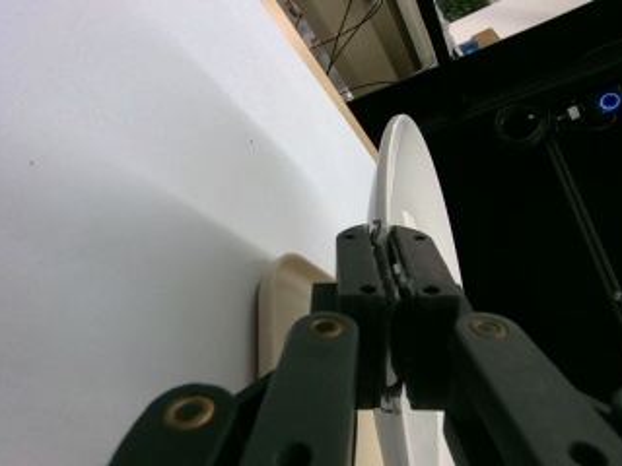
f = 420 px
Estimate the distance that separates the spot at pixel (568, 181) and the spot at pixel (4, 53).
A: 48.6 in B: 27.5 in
A
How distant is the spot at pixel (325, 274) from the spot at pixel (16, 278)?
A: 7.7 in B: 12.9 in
A
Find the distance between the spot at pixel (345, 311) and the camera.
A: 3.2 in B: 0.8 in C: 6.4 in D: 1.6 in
A
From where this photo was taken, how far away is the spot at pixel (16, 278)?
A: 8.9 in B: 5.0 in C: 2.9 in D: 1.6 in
B
